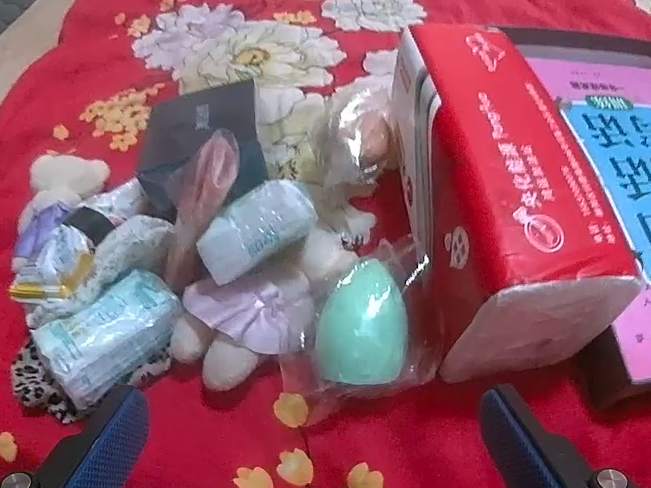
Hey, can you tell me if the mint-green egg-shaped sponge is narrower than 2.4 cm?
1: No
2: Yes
1
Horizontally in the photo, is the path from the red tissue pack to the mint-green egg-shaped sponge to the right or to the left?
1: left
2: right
1
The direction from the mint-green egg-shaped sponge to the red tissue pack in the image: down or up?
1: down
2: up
2
